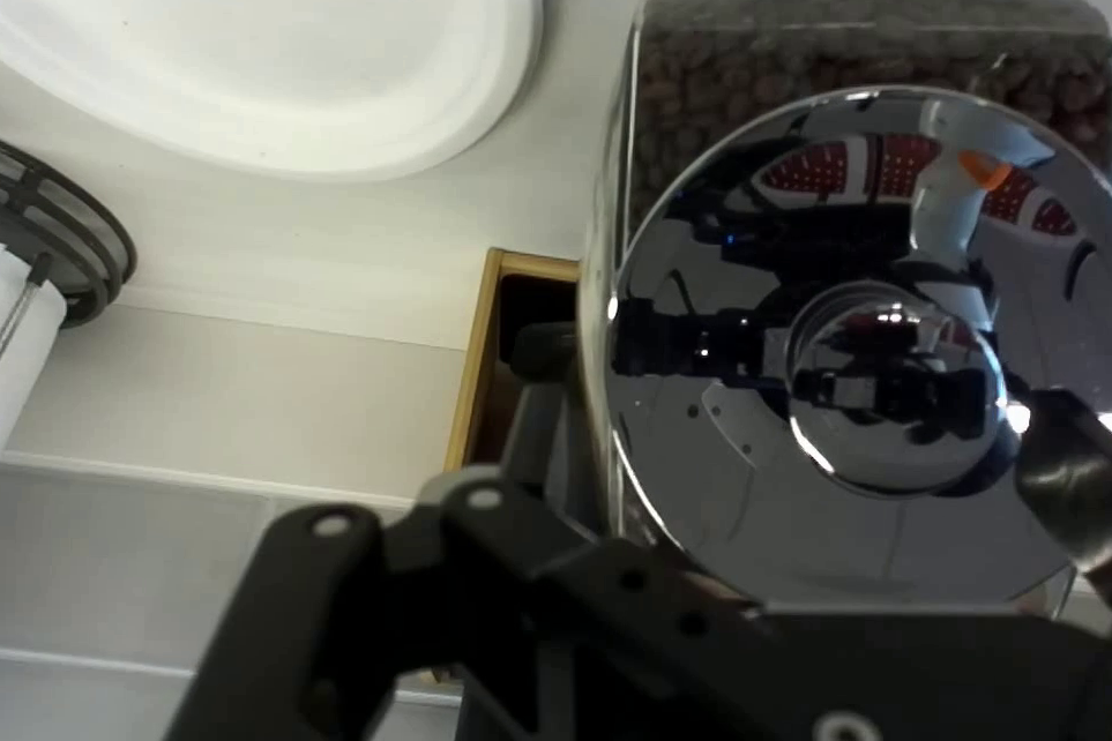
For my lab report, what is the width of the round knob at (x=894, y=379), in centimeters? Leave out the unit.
4.7
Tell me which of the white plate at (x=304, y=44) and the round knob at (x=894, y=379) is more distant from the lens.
white plate
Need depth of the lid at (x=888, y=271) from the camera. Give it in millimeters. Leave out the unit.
193
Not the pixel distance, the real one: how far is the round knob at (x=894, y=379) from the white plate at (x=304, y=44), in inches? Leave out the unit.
10.2
